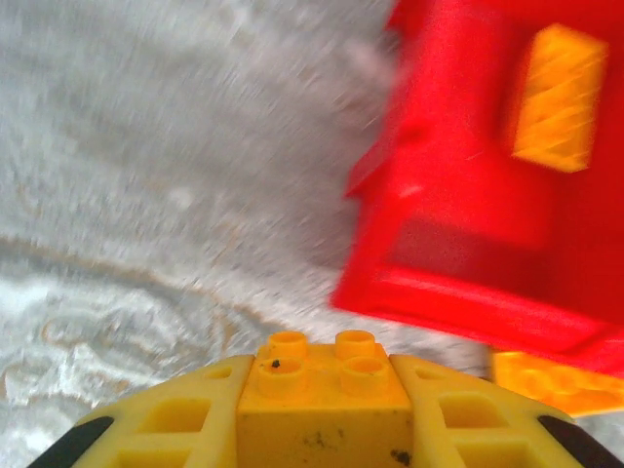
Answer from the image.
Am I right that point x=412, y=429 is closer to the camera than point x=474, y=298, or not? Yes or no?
yes
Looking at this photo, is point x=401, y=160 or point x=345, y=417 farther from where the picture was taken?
point x=401, y=160
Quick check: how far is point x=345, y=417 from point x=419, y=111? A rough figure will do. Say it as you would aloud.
eighty-two millimetres
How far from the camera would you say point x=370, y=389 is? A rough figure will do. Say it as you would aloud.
seventy millimetres
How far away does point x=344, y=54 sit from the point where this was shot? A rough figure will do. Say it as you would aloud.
one hundred ninety-one millimetres
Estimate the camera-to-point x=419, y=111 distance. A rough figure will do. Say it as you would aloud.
one hundred seven millimetres
